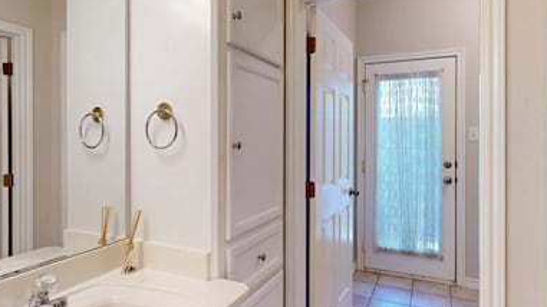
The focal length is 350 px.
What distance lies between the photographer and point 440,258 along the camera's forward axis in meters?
3.07

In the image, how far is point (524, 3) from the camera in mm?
1299

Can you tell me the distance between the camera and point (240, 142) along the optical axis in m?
1.34

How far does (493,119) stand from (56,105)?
1.62m

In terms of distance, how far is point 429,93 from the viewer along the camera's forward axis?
301cm

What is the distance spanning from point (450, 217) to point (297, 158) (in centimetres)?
197

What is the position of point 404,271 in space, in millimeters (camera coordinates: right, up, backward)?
(1211, -1085, -3218)

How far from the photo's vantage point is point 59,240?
3.92 ft

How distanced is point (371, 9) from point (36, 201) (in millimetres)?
3050

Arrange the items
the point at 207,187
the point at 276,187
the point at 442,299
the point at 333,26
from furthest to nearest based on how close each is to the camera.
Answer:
1. the point at 442,299
2. the point at 333,26
3. the point at 276,187
4. the point at 207,187

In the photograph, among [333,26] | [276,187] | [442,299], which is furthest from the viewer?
[442,299]

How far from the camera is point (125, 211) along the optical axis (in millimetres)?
1343

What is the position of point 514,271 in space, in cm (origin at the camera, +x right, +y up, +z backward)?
(95, -46, -136)

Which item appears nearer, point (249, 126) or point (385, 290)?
point (249, 126)

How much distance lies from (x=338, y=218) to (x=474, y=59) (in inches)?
74.0

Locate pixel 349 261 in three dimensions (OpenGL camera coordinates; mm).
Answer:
(546, -765, -2490)

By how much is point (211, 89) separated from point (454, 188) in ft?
8.45

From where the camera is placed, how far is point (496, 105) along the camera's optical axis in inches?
52.9

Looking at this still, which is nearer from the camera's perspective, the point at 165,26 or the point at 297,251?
the point at 165,26

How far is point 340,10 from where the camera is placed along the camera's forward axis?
264 centimetres

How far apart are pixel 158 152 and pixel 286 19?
927 mm

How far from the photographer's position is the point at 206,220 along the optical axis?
124 cm

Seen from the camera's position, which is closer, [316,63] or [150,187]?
[150,187]
